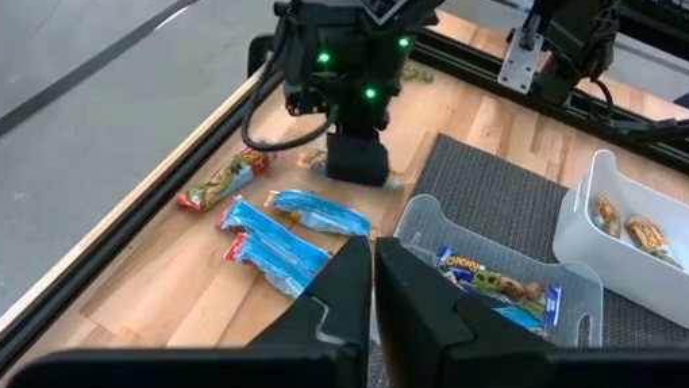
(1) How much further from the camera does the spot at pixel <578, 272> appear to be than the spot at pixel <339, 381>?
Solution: The gap is 39.7 cm.
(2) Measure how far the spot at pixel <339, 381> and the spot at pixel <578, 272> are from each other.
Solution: That's roughly 46.2 cm.
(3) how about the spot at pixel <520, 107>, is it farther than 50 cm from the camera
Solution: yes
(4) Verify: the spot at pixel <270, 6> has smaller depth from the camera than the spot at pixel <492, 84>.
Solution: no
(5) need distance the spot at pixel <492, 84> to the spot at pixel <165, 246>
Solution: Somewhere around 53.4 cm.
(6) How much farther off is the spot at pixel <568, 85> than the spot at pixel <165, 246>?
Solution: That's about 21.2 cm.
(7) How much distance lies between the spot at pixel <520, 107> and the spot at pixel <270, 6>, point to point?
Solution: Straight line: 185.2 cm.
